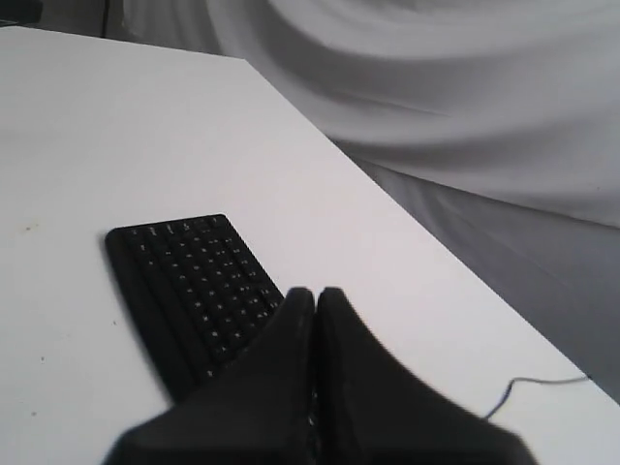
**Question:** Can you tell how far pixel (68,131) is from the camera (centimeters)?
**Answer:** The depth is 65.6 cm.

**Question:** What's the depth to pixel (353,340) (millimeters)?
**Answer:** I'd estimate 88 mm.

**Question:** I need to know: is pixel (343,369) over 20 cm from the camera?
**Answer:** Nope

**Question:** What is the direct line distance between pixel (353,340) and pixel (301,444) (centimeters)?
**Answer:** I'd say 3.6 cm.

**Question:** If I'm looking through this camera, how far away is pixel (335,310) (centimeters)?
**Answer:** Roughly 10.1 cm from the viewpoint.

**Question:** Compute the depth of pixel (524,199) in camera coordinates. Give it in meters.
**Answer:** The depth is 1.156 m.

